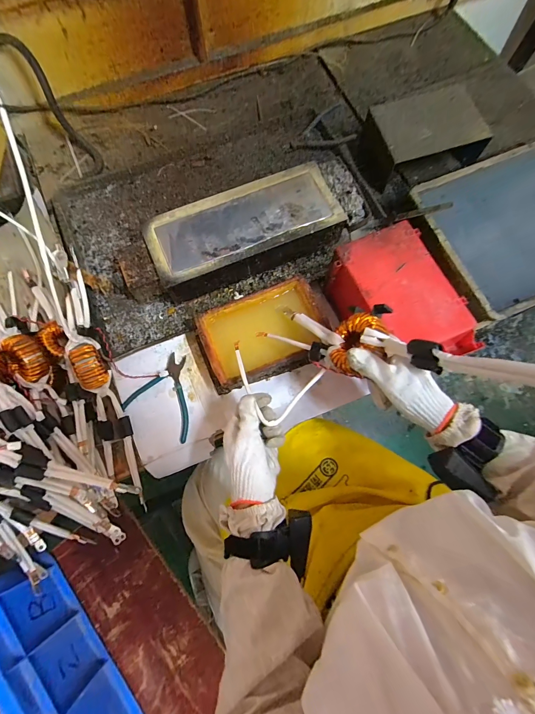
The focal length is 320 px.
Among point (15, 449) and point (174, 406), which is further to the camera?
point (174, 406)

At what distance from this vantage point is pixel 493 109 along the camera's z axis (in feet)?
2.458

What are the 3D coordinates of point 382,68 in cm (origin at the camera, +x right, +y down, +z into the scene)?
(29.7, -74.1, 82.3)

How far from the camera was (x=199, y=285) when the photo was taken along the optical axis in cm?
55.4

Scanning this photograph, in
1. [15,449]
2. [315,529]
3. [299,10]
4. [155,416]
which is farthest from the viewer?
[299,10]

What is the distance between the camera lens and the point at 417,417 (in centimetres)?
37.8

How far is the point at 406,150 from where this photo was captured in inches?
24.85

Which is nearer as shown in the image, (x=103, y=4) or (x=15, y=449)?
(x=15, y=449)

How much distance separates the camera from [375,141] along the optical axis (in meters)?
0.675

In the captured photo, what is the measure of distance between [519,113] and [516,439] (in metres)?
0.808

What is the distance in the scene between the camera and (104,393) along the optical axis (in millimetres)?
539

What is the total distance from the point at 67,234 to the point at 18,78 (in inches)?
13.95

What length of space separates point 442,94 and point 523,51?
838 mm

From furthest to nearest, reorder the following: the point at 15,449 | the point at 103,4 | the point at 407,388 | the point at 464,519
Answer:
the point at 103,4
the point at 15,449
the point at 407,388
the point at 464,519

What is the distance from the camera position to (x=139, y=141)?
2.418ft

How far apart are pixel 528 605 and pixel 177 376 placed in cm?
50.7

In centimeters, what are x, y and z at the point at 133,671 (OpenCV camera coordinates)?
(-23.5, 55.1, 56.1)

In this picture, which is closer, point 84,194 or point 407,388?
point 407,388

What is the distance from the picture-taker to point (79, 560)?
0.607 meters

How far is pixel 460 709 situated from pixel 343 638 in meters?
0.084

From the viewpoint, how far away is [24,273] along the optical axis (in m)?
0.599

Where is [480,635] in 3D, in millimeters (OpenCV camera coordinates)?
(133, 173, 199)

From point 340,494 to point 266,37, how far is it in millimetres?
1039
